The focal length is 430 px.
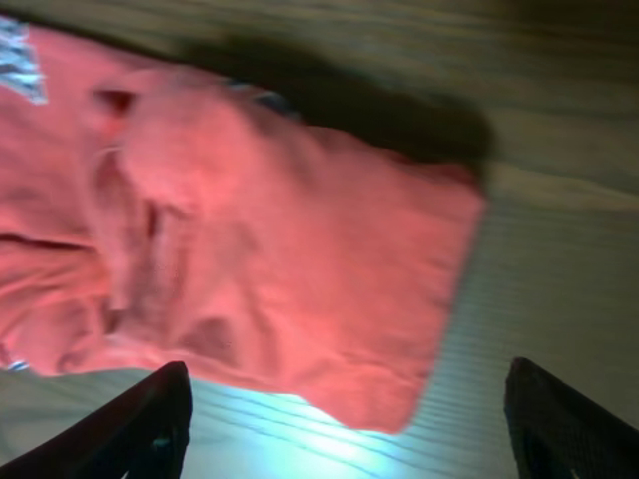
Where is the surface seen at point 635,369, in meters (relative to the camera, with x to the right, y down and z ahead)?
(0.169, 0.070, 0.220)

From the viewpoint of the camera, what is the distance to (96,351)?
0.256 meters

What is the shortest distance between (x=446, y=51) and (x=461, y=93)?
0.022m

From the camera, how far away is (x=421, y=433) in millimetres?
253

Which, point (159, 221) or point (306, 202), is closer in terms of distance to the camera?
point (306, 202)

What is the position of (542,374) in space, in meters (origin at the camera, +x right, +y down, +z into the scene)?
(0.043, 0.026, 0.080)

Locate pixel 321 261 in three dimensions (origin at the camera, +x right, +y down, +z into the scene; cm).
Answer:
(0.1, 0.9, 18.3)

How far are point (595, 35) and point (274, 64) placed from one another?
0.522ft

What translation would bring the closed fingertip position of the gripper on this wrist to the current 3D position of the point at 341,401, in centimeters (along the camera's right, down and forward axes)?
(0.5, 4.2, 10.9)

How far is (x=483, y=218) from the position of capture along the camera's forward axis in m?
0.222

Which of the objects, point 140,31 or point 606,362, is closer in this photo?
point 606,362

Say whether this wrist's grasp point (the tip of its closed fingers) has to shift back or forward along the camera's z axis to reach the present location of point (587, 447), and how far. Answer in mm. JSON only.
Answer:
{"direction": "back", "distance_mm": 32}

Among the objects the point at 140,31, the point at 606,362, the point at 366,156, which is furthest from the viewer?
the point at 140,31

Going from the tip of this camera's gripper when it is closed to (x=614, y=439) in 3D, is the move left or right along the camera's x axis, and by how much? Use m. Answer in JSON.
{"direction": "right", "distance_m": 0.036}

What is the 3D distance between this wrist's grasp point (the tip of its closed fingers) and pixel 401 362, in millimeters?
106

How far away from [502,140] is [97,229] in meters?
0.217

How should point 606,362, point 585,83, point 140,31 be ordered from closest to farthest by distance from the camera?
point 585,83
point 606,362
point 140,31

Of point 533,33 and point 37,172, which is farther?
point 37,172

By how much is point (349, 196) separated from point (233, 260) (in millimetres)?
64

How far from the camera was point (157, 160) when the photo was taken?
195 mm

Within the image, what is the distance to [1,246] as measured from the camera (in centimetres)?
25.1

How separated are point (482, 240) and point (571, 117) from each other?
0.243 ft

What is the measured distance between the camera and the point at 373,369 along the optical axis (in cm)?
19.5

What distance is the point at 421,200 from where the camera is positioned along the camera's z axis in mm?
178

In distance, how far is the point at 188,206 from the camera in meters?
0.210

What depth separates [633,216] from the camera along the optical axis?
0.677ft

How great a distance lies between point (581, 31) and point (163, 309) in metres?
0.246
